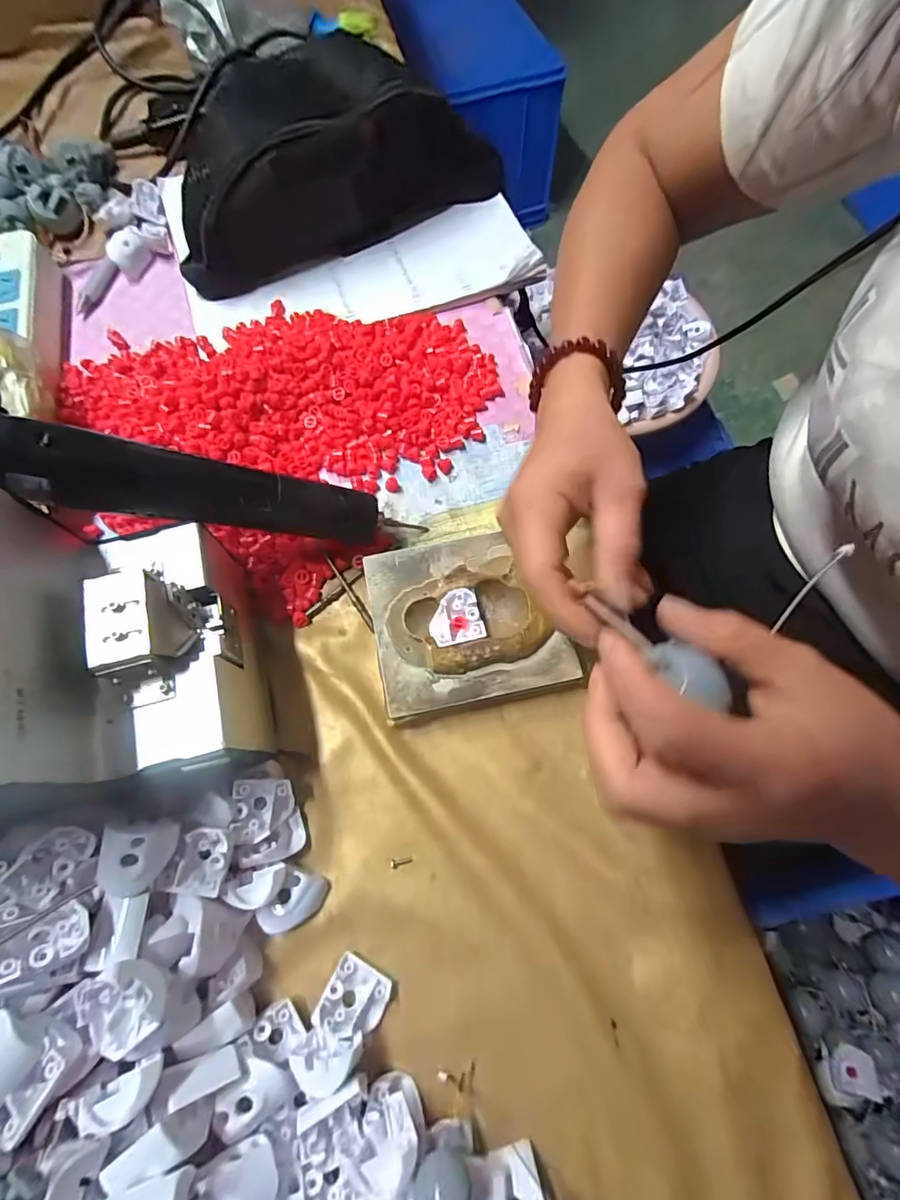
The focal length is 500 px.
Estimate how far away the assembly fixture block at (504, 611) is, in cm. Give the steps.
Edges: (382, 691), (575, 647)
Real size: about 12.4 cm
Size in the image = sqrt((575 - 382)^2 + (691 - 647)^2) = 198 px
Distance from the camera = focal length * real size / size in the image = 500 * 12.4 / 198 = 31.3 cm
